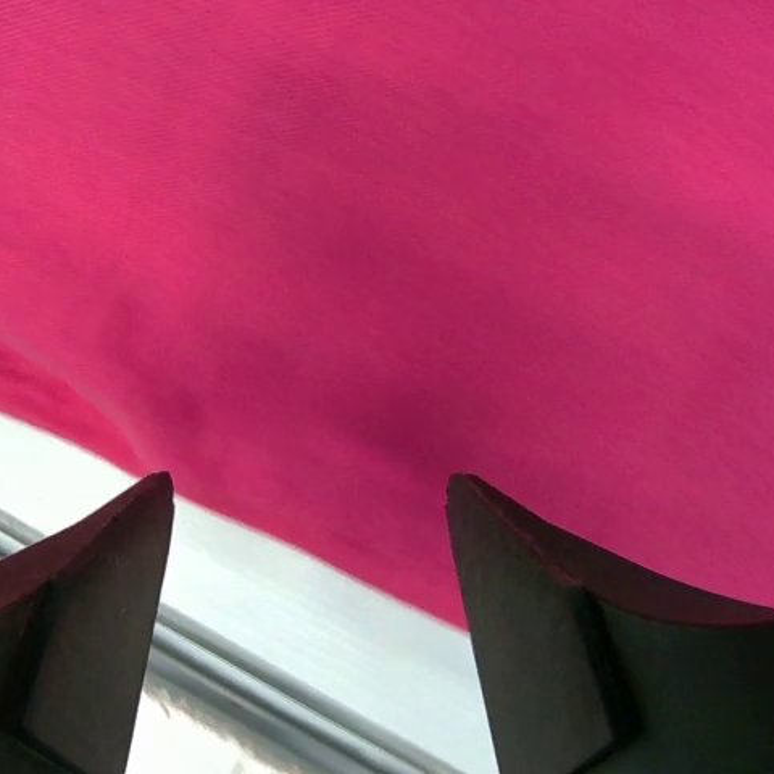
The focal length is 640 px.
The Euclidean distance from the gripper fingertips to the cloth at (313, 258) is 0.07 meters.
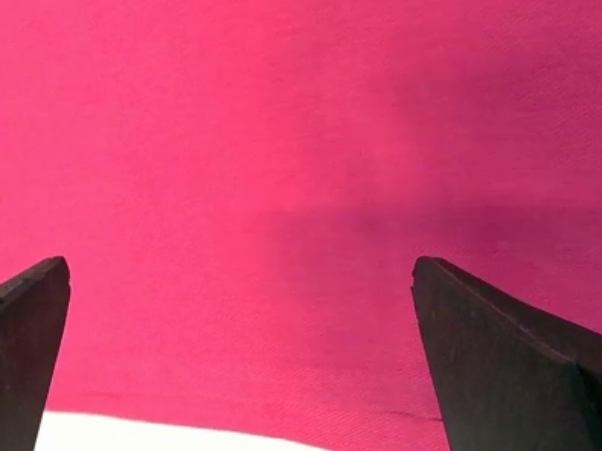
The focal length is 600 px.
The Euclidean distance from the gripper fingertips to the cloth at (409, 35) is 0.10 meters.
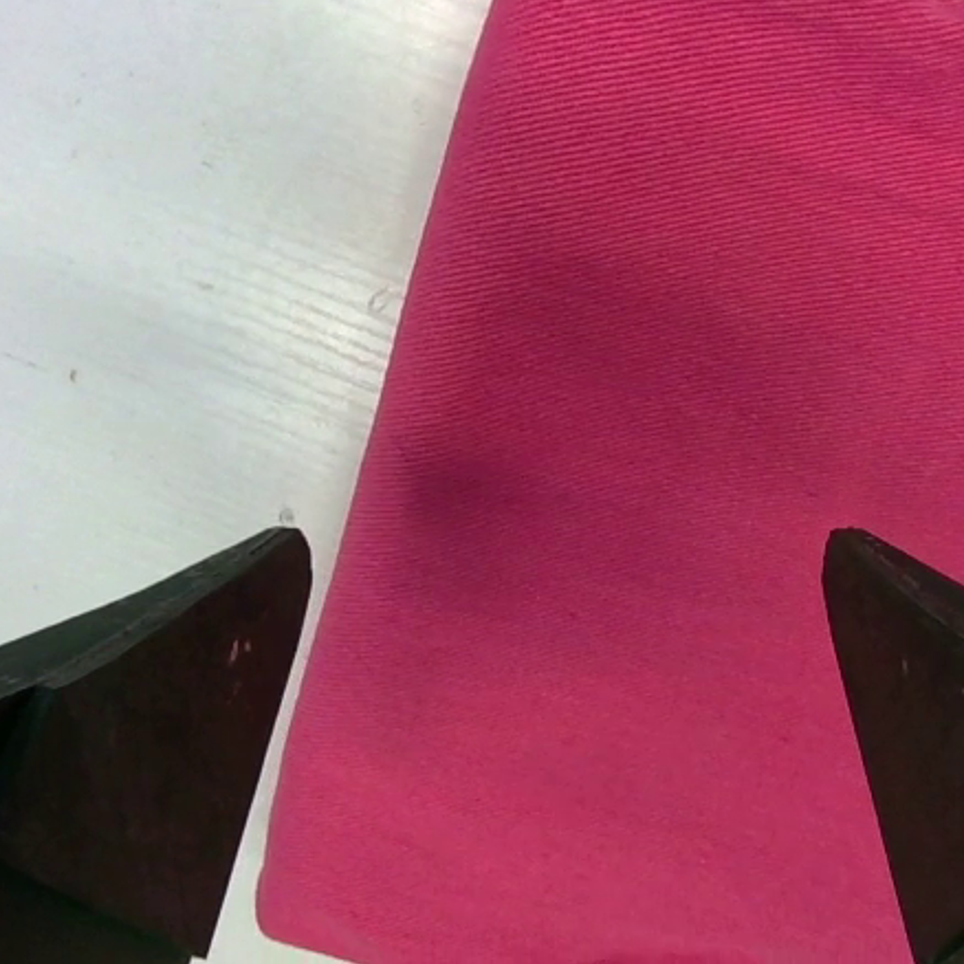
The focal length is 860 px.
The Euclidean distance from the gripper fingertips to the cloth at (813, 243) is 0.08 meters.
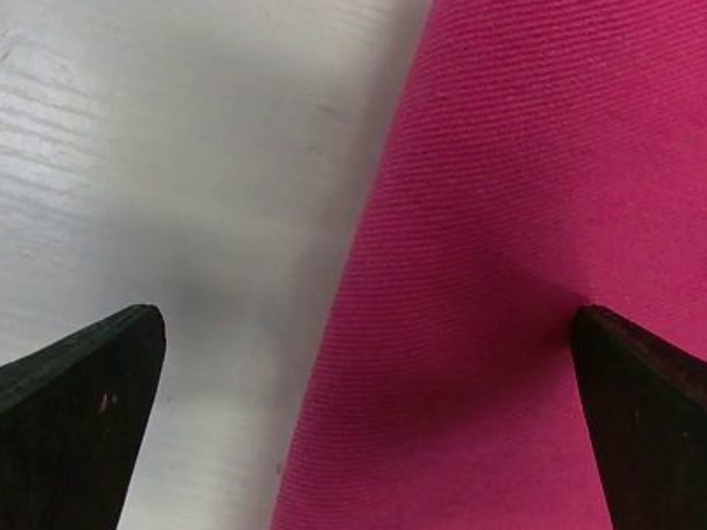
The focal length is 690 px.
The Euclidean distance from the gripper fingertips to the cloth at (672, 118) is 0.08 meters.
